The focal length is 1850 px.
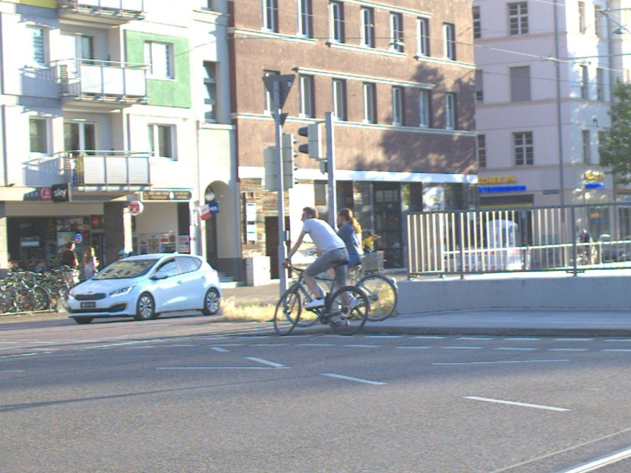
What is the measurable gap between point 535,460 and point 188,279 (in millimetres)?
28712

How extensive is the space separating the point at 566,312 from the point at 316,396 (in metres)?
12.1

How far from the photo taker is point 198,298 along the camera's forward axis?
41.0 metres

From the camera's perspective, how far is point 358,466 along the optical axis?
1173 centimetres

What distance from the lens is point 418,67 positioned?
260ft

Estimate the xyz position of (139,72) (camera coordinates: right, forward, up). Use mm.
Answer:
(-5697, 59843, 5288)

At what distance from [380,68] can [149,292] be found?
37.8 m

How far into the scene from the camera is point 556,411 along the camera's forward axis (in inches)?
582

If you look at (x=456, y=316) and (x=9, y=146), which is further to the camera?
(x=9, y=146)

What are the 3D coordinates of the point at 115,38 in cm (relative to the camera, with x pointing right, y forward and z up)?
(-661, 6134, 653)

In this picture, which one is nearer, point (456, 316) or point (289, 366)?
point (289, 366)

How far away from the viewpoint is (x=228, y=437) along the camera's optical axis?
44.3ft

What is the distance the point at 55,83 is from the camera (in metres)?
57.6

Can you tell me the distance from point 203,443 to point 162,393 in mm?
3985

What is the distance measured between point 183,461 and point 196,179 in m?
52.1

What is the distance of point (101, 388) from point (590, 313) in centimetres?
1172

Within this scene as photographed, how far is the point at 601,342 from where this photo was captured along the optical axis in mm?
22854

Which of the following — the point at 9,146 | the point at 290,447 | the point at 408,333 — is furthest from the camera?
the point at 9,146

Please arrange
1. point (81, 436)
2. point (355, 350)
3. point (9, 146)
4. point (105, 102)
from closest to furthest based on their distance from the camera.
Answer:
point (81, 436), point (355, 350), point (9, 146), point (105, 102)

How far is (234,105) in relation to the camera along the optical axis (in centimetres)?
6715

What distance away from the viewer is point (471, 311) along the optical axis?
29355 mm

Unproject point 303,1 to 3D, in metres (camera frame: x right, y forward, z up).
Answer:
(-0.44, 70.94, 8.93)

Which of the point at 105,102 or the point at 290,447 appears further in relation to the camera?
the point at 105,102
